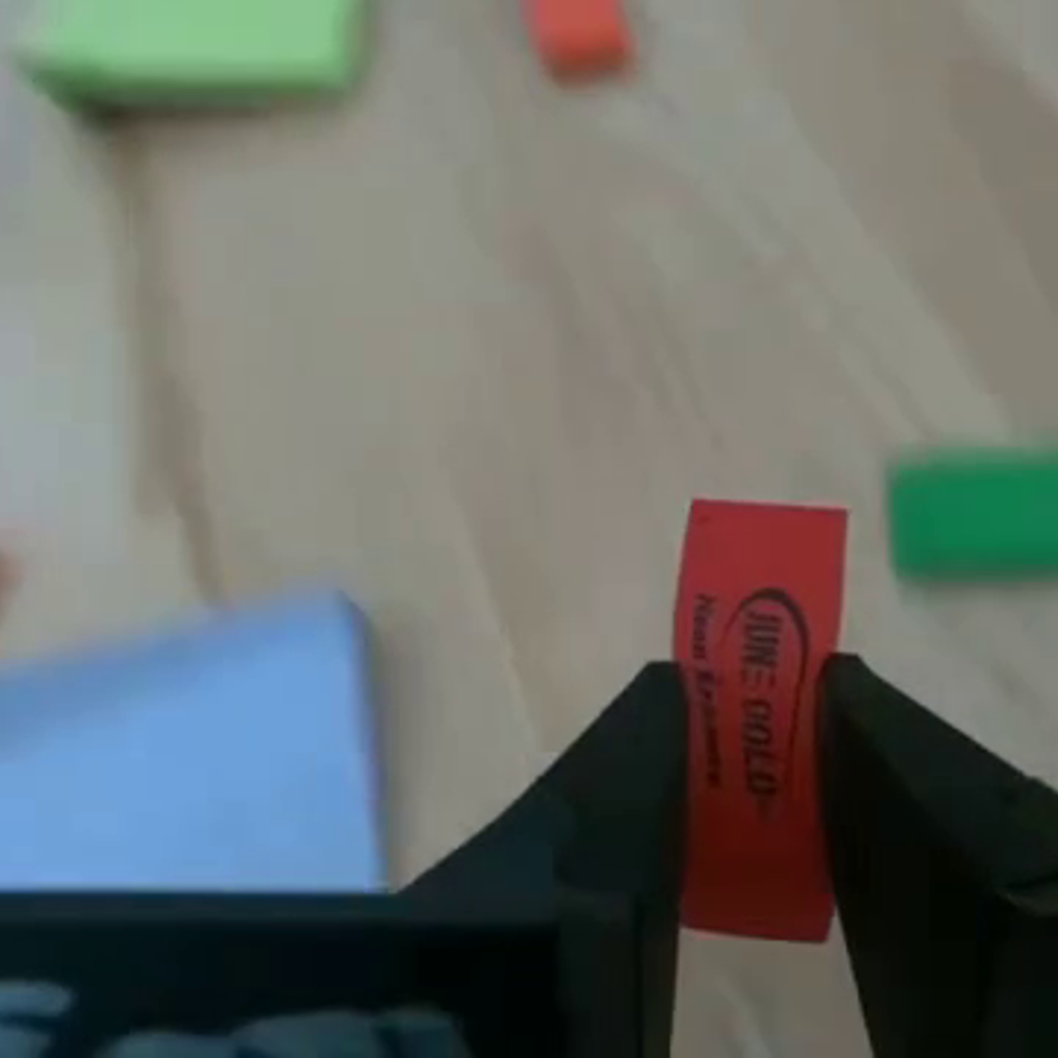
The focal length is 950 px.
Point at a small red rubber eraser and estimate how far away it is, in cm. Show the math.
Position in the image: (756, 715)
Edge pixels: (747, 937), (763, 505)
Apparent span = √((763 − 747)² + (937 − 505)²) = 432 px
True span ≈ 5.0 cm
Depth = focal length × true span / apparent span = 950 × 5.0 / 432 = 11.0 cm
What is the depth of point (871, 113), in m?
0.201
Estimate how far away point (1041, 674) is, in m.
0.145
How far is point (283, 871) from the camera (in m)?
0.142
